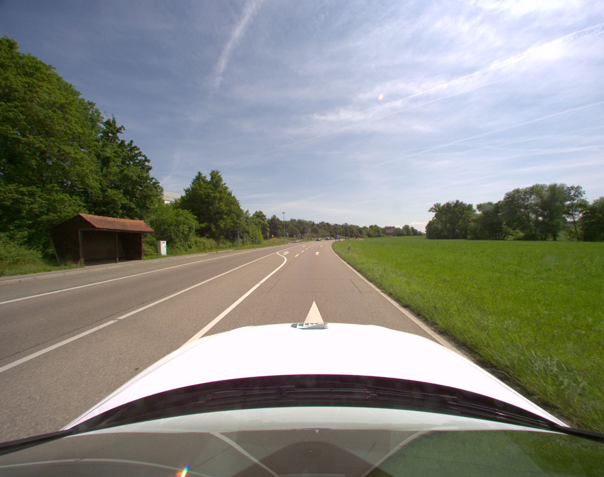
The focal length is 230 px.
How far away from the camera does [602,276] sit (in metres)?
6.86

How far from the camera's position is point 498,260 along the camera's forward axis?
12.2m

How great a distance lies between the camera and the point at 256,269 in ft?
37.2

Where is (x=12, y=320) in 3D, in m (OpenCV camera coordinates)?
(-5.60, 1.57, 4.31)

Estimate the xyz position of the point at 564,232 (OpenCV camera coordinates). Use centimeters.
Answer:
(7458, -124, 6520)

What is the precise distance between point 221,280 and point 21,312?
463 centimetres

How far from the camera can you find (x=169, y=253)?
22.4 m

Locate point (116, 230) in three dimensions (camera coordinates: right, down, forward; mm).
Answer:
(-12376, -396, 14775)

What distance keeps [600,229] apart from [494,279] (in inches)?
3144

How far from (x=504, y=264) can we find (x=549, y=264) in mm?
1925

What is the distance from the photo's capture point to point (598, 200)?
55.8m

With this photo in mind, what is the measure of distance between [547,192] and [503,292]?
95967 millimetres

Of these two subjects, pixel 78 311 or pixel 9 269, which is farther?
pixel 9 269

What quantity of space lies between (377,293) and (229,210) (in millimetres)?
36695

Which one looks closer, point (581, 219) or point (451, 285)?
point (451, 285)

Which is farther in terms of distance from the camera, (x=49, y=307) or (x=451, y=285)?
(x=451, y=285)

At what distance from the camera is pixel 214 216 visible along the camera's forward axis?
1366 inches

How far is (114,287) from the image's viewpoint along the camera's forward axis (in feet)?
24.5

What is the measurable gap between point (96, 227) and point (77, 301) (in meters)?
10.5

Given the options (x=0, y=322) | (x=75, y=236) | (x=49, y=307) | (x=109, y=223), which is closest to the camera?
(x=0, y=322)

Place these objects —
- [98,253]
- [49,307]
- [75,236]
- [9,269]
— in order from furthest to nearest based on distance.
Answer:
[98,253]
[75,236]
[9,269]
[49,307]

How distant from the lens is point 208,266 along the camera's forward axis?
41.5 ft

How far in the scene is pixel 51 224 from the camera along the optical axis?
1334 cm
